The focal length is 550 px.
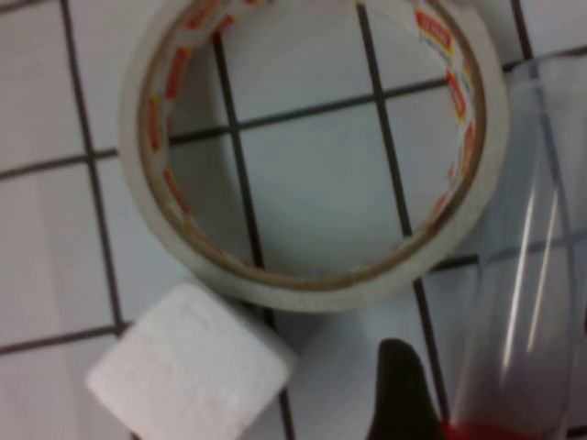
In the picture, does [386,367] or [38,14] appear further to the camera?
[38,14]

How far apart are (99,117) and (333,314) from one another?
10.1cm

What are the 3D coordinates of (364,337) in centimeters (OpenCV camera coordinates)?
(2.5, 3.5, 17.4)

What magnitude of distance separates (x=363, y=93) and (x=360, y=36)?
0.063 ft

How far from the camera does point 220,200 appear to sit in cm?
18.3

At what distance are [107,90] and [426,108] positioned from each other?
0.105 m

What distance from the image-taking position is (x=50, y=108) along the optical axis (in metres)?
0.184

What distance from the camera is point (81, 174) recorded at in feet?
0.595

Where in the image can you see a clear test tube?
[532,303]

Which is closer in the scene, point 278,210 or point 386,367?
point 386,367

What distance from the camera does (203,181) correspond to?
0.184 m

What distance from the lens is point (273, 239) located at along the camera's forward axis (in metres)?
0.180

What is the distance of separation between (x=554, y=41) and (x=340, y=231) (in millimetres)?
90

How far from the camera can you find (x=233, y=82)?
7.20 inches

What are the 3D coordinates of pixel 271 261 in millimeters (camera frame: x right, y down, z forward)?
(-5, 12, 181)

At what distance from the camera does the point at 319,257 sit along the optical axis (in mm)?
178

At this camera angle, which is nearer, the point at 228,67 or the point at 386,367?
the point at 386,367

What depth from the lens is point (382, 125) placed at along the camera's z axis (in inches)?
7.16
